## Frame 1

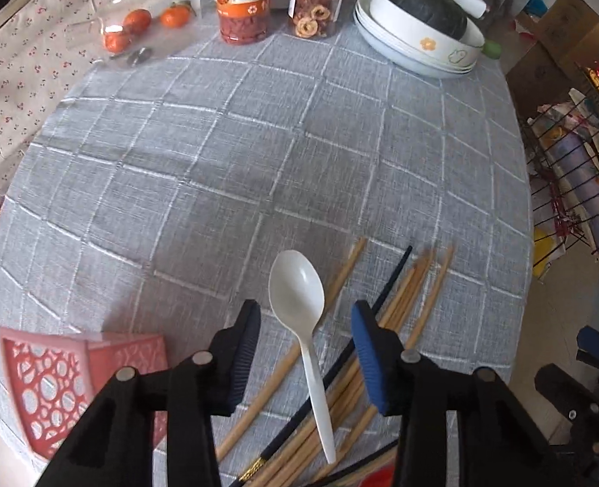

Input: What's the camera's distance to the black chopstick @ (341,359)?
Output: About 16.9 centimeters.
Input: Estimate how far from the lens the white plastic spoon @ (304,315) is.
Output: About 17.2 centimeters.
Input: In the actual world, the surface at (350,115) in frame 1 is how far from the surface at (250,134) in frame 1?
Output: About 9.2 centimeters.
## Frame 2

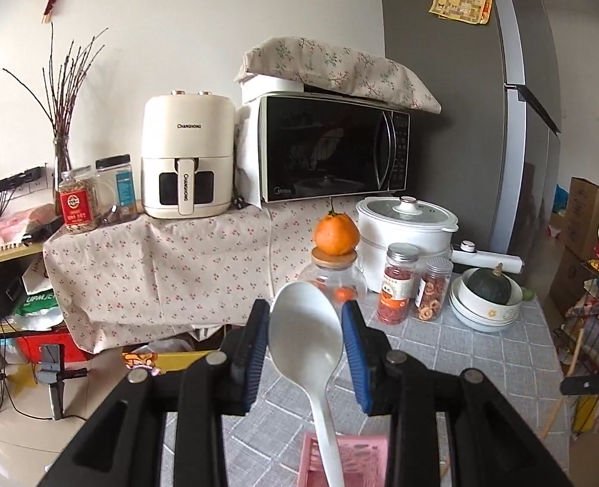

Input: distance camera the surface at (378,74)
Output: About 55.7 centimeters.
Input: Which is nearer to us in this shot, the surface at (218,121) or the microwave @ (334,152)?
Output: The surface at (218,121).
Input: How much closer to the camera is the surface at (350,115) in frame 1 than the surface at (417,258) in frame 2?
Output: 19.8 centimeters.
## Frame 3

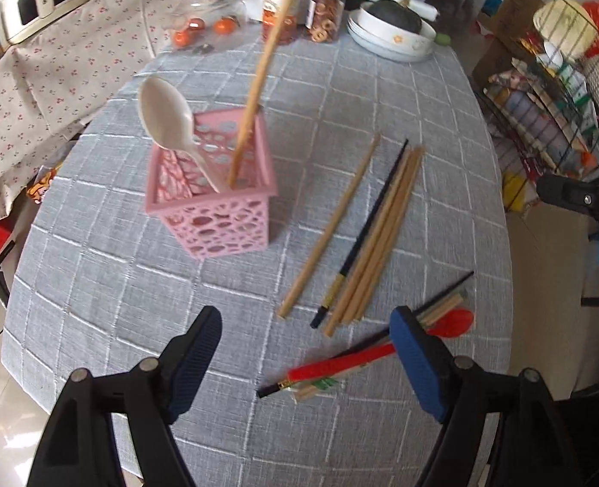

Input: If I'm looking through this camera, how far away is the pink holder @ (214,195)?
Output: About 13.5 centimeters.
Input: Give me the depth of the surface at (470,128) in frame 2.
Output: About 64.3 centimeters.
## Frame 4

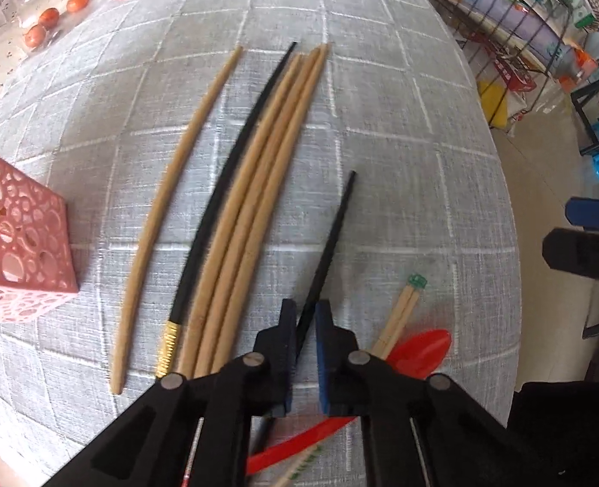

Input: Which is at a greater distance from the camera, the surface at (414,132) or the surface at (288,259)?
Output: The surface at (414,132).
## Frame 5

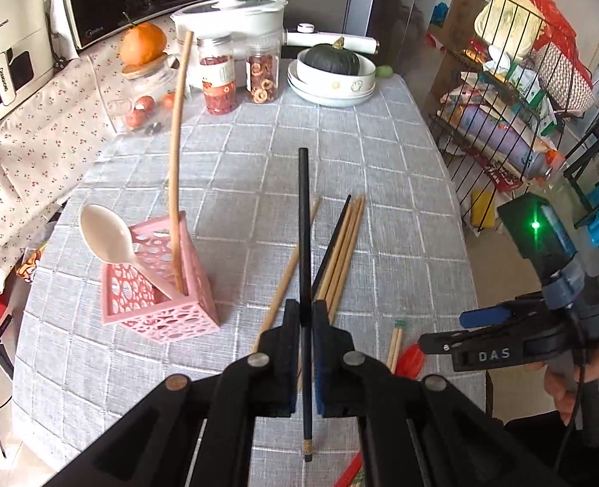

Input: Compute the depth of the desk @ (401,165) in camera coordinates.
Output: About 37.4 centimeters.
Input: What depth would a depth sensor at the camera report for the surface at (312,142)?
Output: About 38.1 centimeters.
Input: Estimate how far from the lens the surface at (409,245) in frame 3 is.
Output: About 24.8 centimeters.
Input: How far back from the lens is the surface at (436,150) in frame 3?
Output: About 30.3 centimeters.
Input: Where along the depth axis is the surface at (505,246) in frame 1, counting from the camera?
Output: About 20.9 centimeters.
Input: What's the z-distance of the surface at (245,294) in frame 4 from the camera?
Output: About 12.4 centimeters.
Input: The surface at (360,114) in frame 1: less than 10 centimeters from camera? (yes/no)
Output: No.
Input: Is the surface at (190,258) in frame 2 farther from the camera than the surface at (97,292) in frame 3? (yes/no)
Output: Yes.
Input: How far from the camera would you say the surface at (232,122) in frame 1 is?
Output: About 20.2 centimeters.
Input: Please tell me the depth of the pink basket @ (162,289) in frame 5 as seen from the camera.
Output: About 19.0 centimeters.
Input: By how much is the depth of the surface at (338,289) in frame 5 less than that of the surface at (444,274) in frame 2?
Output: 16.3 centimeters.
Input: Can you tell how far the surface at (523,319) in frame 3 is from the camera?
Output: About 50.5 centimeters.
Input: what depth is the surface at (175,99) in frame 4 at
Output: About 14.1 centimeters.
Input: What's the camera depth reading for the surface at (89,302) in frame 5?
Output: About 23.2 centimeters.
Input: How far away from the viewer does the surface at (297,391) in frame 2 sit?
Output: About 32.8 centimeters.
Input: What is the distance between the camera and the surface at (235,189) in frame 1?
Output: About 19.0 centimeters.
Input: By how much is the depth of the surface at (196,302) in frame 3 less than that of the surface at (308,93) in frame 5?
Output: 20.7 centimeters.
